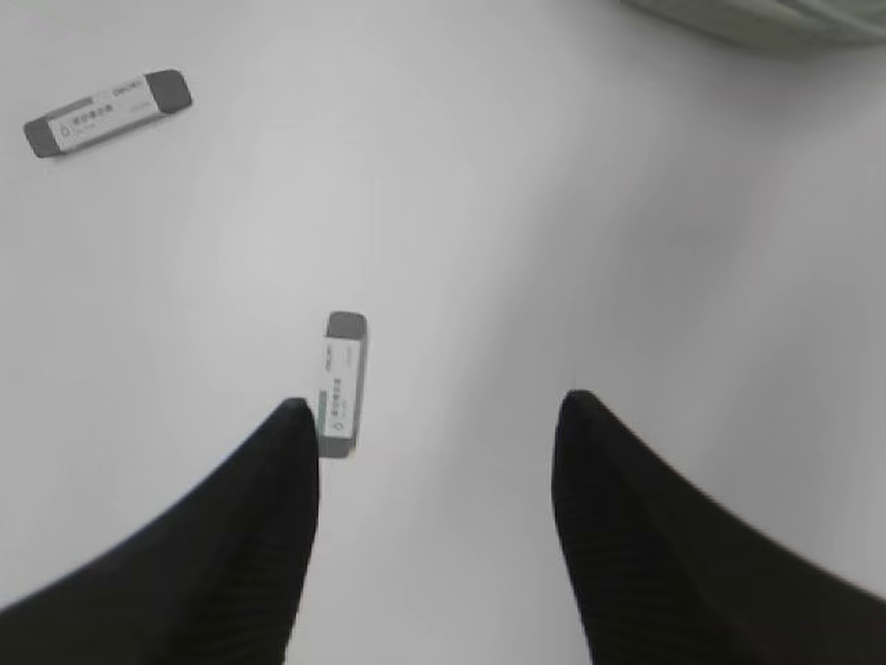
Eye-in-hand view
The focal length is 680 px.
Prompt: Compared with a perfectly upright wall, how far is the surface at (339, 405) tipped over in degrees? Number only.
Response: 88

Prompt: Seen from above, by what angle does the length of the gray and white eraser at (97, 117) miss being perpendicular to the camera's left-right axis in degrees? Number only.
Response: 66

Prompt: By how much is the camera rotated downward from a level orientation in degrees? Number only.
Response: 76

